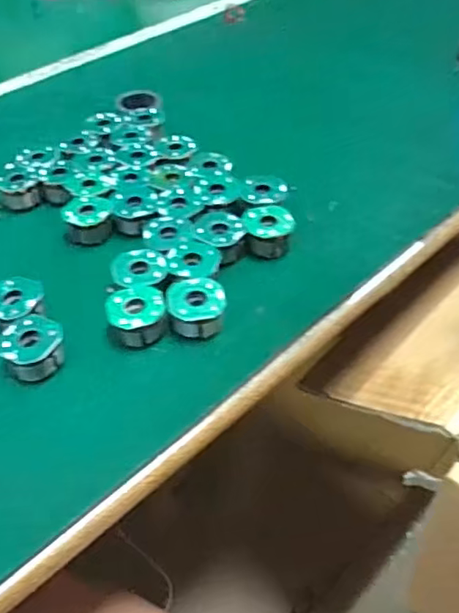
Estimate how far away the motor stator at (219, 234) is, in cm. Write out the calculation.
Edges: (222, 210), (222, 265)
Real size ≈ 3.5 cm
Size in pixels = 265 - 210 = 55 px
Focal length ≈ 550 px
Depth = focal length × real size / size in pixels = 550 × 3.5 / 55 = 35.0 cm
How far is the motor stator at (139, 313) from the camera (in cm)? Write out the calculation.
Edges: (135, 286), (135, 349)
Real size ≈ 3.5 cm
Size in pixels = 349 - 286 = 63 px
Depth = focal length × real size / size in pixels = 550 × 3.5 / 63 = 30.6 cm
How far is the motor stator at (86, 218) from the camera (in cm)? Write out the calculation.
Edges: (61, 214), (112, 214)
Real size ≈ 3.5 cm
Size in pixels = 112 - 61 = 51 px
Depth = focal length × real size / size in pixels = 550 × 3.5 / 51 = 37.7 cm
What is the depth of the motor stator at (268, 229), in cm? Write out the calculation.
Edges: (268, 204), (268, 259)
Real size ≈ 3.5 cm
Size in pixels = 259 - 204 = 55 px
Depth = focal length × real size / size in pixels = 550 × 3.5 / 55 = 35.0 cm
